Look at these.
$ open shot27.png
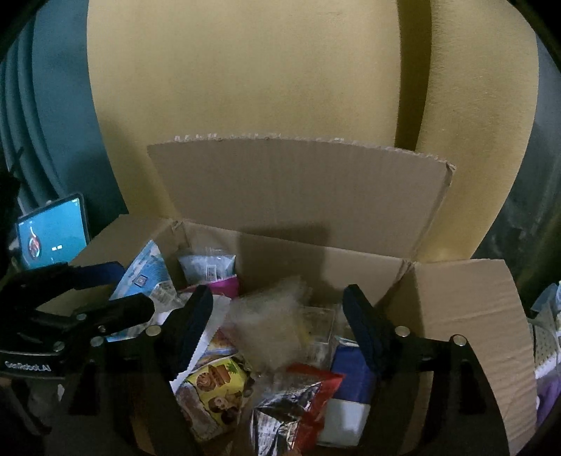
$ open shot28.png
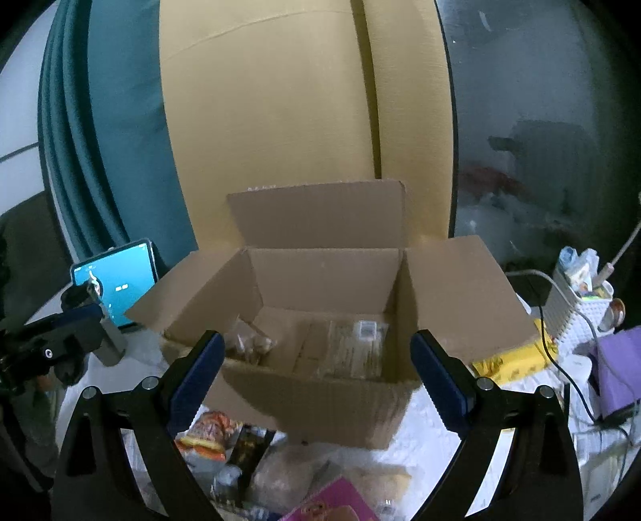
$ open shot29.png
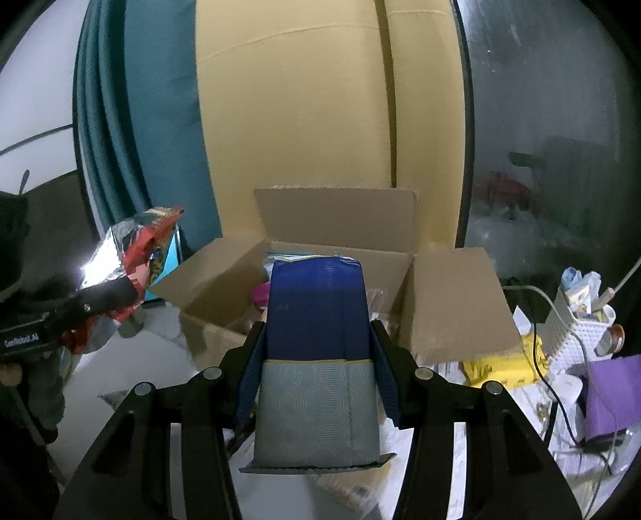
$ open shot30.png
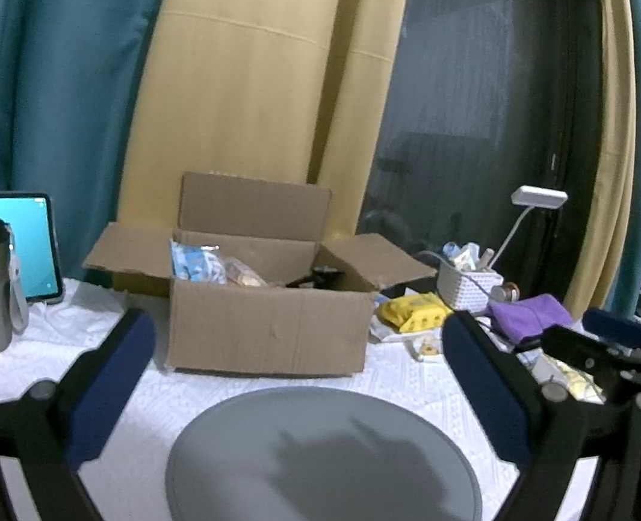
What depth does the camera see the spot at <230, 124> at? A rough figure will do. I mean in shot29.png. Around 34 cm
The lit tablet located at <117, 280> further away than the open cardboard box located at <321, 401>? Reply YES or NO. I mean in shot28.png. YES
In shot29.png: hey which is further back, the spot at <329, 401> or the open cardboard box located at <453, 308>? The open cardboard box located at <453, 308>
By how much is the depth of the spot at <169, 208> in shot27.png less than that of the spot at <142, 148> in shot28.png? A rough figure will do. 11 cm
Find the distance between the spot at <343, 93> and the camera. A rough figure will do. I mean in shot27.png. Around 12 cm
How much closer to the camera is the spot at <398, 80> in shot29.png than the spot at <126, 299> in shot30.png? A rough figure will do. 32 cm
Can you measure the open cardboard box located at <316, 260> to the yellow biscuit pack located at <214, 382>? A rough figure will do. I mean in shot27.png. Around 17 cm
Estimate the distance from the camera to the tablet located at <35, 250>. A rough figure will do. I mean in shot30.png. Around 44 cm
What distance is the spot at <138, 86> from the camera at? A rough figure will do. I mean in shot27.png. Around 14 cm
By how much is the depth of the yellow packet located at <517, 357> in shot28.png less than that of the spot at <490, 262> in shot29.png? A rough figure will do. 7 cm
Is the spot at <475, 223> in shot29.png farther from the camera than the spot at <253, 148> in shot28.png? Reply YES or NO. YES
